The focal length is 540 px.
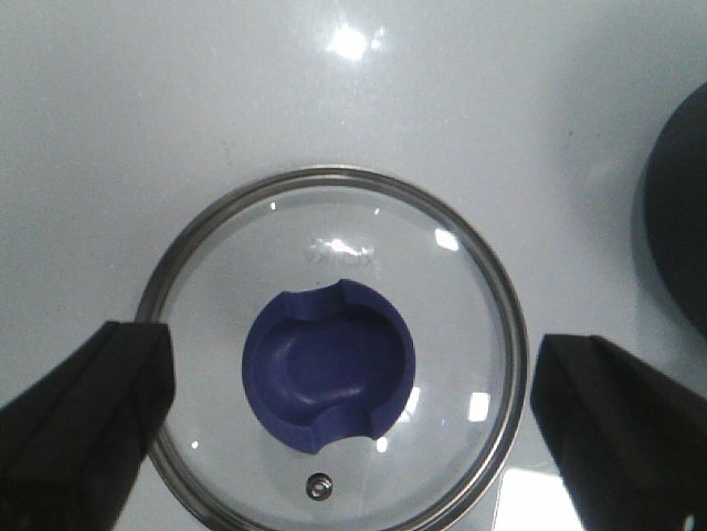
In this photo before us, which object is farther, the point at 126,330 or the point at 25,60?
the point at 25,60

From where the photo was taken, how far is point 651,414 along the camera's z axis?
0.081 metres

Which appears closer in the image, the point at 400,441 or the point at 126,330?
the point at 126,330

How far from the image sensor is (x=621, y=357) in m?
0.092

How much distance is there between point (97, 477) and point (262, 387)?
0.368ft

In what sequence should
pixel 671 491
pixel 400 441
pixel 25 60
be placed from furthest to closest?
pixel 25 60 > pixel 400 441 > pixel 671 491

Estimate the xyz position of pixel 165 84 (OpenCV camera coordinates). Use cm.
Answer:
(-9.2, -7.6, 26.4)

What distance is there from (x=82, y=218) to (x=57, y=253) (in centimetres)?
1.9

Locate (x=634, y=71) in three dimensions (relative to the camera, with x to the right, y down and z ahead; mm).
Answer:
(138, -83, 268)

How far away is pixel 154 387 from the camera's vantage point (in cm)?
9.4

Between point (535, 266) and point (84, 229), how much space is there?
0.210 meters

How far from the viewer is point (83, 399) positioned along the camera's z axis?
0.082m

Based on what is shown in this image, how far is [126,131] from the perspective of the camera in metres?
0.260

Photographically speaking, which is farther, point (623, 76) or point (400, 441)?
point (623, 76)

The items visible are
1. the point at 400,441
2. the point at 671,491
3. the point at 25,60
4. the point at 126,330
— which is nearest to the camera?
the point at 671,491

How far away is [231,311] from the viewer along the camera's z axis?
0.248 metres

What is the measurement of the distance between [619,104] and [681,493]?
235 mm

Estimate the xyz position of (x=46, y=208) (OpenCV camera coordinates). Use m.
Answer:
(-0.143, -0.015, 0.254)

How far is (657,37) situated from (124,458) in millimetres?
297

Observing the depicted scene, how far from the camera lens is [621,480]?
0.074 m

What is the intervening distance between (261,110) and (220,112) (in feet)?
0.064

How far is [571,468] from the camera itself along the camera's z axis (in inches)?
3.50

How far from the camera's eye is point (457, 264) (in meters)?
0.253
